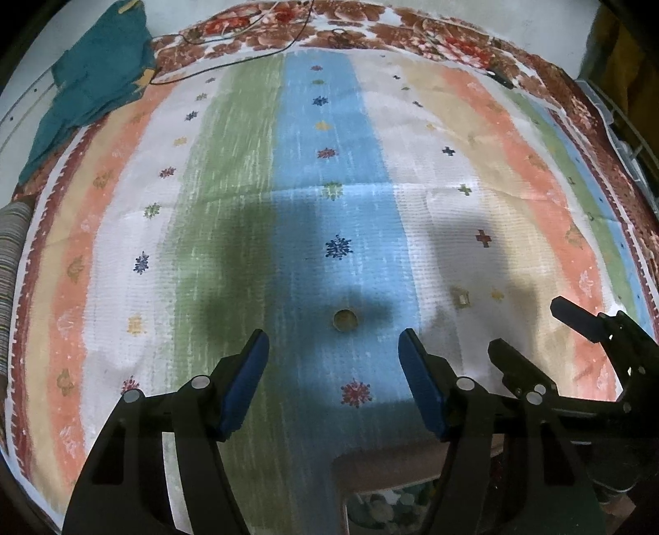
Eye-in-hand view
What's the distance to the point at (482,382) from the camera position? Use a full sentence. Looking through the camera, the point at (482,382) is about 168 mm away.
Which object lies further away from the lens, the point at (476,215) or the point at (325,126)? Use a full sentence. Of the point at (476,215) and the point at (325,126), the more remote from the camera is the point at (325,126).
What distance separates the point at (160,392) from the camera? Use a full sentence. In this image, the depth of the point at (160,392) is roughly 148 mm.
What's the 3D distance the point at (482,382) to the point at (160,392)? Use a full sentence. The straight-line distance between the point at (482,382) and the point at (160,392) is 261 mm.
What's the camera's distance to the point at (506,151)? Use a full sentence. The point at (506,151) lies at roughly 278 mm from the camera.
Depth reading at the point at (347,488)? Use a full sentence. The point at (347,488) appears at a camera distance of 135 mm.
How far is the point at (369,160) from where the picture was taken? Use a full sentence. Relative to the camera, the point at (369,160) sits at a depth of 245 mm.
